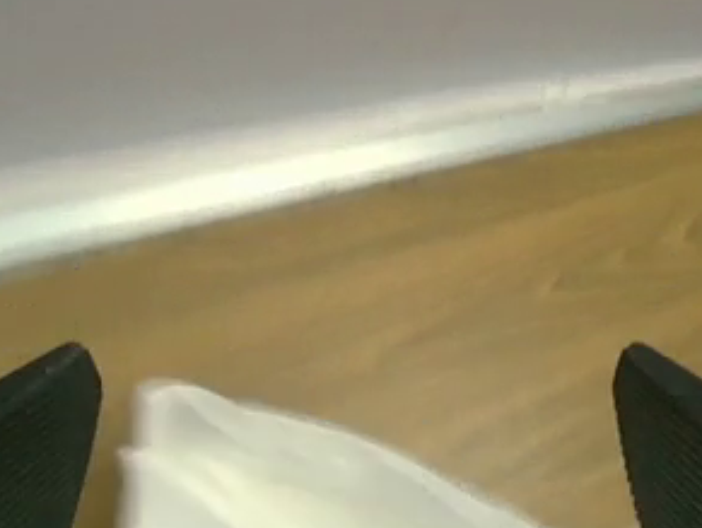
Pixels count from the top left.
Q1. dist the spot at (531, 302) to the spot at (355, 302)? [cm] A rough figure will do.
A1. 9cm

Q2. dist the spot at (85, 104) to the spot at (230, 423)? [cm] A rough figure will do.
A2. 13cm

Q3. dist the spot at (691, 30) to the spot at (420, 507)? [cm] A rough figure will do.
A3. 28cm

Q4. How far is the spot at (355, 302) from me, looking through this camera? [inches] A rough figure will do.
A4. 15in

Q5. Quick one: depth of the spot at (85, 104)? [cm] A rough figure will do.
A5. 33cm

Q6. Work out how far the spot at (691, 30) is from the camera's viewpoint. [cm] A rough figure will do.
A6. 48cm

